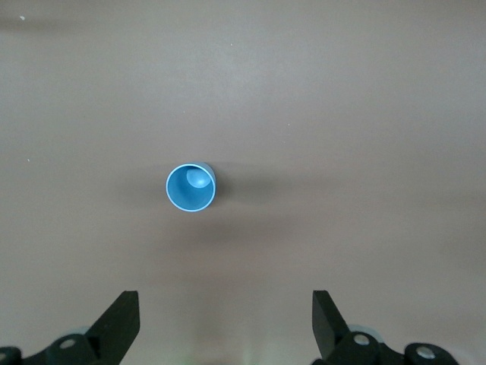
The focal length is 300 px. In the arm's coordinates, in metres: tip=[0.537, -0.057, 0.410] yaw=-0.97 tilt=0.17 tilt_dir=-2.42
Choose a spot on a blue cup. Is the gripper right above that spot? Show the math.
Blue cup: at (191, 182)
Going straight down, the gripper lands at: (235, 163)
Gap right in the picture ≈ -0.085 m
Gap up in the picture ≈ -0.032 m
Picture right, in the arm's axes = (cos(yaw), sin(yaw)) = (cos(-0.97), sin(-0.97)) = (0.565, -0.825)
Picture up, in the arm's axes = (-sin(yaw), cos(yaw)) = (0.825, 0.565)
Move = gap right · picture right + gap up · picture up = -0.085 · (0.565, -0.825) + (-0.032) · (0.825, 0.565) = (-0.074, 0.052) m
Goal = tip + move = (0.537, -0.057) + (-0.074, 0.052) = (0.463, -0.005) m
Length of the move = √((-0.074)² + 0.052²) = 0.090 m
Lined up (within 0.02 m)? 0.090 ≥ 0.02, so no
